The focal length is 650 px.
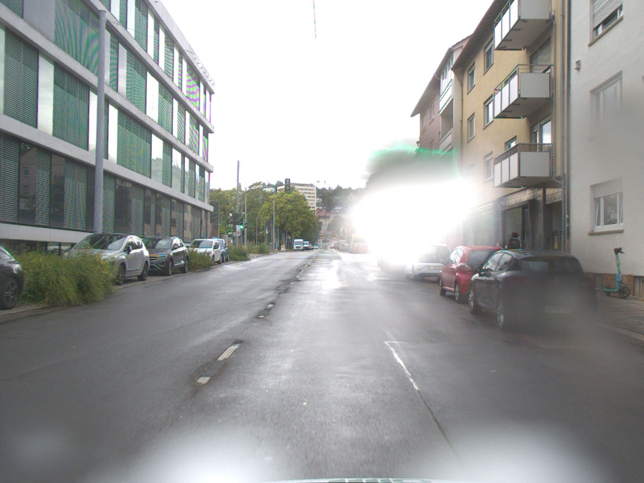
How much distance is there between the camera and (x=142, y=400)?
637 centimetres

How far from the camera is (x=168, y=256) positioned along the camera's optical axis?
26955mm

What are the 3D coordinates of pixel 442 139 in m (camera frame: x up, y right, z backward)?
(6.55, 8.10, -43.37)

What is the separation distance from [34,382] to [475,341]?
21.1 ft

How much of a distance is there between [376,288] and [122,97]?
69.9 feet

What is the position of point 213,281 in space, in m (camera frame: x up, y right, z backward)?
(-1.44, -4.12, -25.01)

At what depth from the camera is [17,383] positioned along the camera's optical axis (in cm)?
707

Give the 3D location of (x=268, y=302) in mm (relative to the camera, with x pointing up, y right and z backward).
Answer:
(-1447, -1342, -16366)

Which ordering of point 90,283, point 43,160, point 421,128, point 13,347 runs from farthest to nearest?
1. point 421,128
2. point 43,160
3. point 90,283
4. point 13,347

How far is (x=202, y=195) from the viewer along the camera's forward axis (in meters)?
58.7

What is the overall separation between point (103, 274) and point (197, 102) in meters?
41.0

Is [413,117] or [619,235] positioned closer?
[619,235]

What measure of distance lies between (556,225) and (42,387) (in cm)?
2095

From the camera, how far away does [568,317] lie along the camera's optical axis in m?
11.4

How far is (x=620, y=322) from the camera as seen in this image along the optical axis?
11957mm

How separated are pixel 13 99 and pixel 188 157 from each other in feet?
91.7

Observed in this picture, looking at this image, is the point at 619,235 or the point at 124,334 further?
the point at 619,235

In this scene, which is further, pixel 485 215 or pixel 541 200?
pixel 485 215

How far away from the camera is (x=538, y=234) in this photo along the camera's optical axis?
24703mm

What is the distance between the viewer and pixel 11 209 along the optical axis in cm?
2402

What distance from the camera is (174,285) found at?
2218cm

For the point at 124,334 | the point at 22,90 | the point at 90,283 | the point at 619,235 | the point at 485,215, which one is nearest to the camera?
the point at 124,334

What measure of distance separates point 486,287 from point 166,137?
3517 cm
